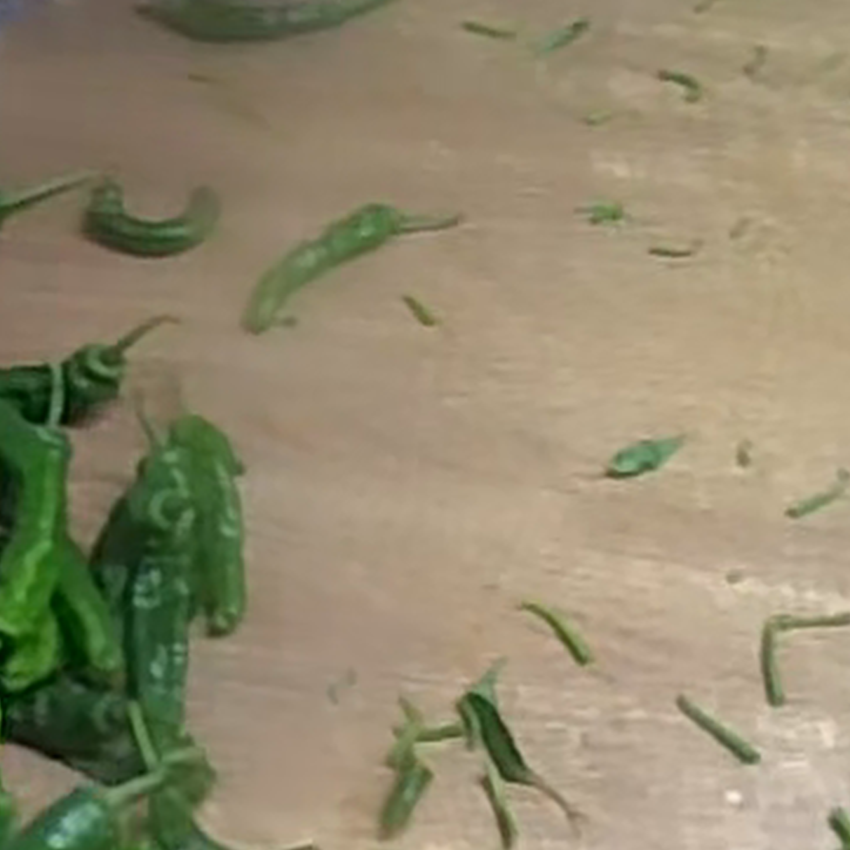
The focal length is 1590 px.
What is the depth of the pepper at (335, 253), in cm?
76.2
